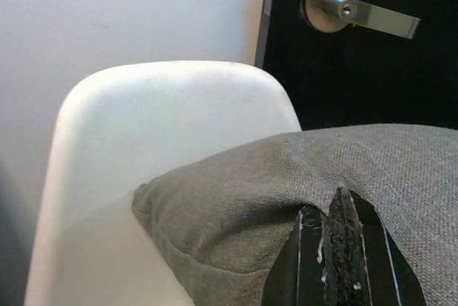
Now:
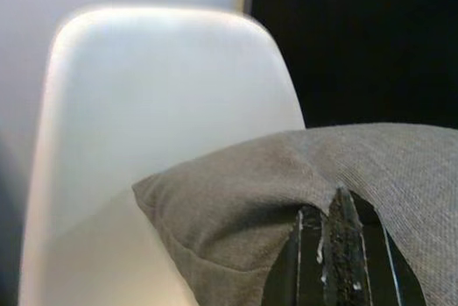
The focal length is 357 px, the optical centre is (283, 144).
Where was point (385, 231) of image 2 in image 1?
on the gripper
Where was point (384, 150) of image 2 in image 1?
moved
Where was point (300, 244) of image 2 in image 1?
on the gripper
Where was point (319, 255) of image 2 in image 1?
on the gripper
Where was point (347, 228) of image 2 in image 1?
on the gripper
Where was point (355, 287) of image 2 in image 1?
on the gripper
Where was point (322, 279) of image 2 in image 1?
on the gripper
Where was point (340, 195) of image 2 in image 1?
on the gripper
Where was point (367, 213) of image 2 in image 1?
on the gripper
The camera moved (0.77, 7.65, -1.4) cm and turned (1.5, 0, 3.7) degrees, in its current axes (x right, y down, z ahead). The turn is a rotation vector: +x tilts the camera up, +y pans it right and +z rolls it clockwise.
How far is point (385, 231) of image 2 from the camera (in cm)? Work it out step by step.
In image 1: it moves with the camera, so can't triangulate
Estimated depth ~ 8.8 cm
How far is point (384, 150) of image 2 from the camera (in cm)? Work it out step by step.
In image 1: it moved, so can't triangulate
Estimated depth ~ 14.1 cm
